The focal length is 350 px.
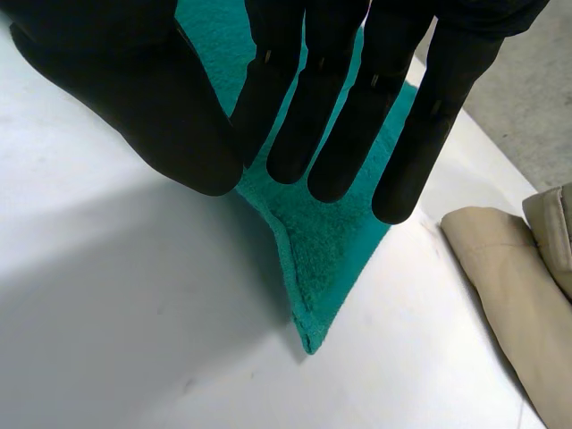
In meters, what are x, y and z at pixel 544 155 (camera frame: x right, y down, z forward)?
(0.390, -0.083, 0.519)

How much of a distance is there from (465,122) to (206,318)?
0.514 metres

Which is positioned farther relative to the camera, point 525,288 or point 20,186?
point 525,288

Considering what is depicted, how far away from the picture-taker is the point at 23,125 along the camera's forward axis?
5.25 inches

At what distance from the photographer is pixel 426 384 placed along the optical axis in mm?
178

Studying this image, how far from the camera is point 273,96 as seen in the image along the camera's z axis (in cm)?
13.0

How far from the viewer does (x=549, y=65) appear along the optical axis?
48.0cm

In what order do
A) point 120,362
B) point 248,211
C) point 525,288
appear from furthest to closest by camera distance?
1. point 525,288
2. point 248,211
3. point 120,362

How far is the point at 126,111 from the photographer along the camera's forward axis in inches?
2.38

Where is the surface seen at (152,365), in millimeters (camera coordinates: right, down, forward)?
(-44, 52, 118)

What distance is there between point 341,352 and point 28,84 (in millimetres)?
175

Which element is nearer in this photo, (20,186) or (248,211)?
(20,186)

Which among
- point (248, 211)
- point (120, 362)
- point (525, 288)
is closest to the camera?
point (120, 362)

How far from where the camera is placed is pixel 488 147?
51.4 centimetres

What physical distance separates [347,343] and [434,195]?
0.612 feet

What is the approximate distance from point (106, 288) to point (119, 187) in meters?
0.041

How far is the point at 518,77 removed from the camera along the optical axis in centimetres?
50.6

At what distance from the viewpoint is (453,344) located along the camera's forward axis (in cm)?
20.4

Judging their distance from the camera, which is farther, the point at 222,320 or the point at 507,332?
the point at 507,332

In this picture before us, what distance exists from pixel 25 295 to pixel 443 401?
0.624ft

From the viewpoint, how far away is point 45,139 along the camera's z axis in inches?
5.30

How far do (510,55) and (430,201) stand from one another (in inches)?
14.51

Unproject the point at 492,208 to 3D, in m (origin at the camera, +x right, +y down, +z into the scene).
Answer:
(0.159, -0.002, 0.266)
